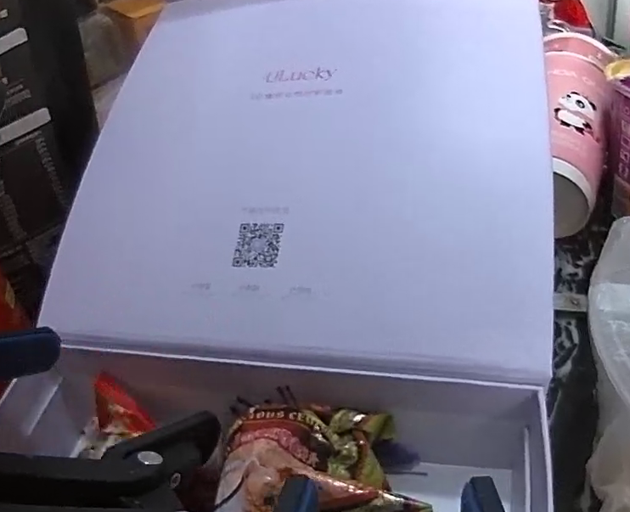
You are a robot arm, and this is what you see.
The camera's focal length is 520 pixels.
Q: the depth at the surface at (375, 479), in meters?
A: 0.164 m
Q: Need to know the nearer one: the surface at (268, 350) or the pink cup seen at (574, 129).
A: the surface at (268, 350)
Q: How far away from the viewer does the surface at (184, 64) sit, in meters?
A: 0.267 m
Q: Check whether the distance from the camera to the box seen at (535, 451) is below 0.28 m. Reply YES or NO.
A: YES
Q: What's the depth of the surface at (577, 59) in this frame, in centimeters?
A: 33.4 cm
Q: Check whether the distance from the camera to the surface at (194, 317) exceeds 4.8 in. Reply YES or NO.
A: YES
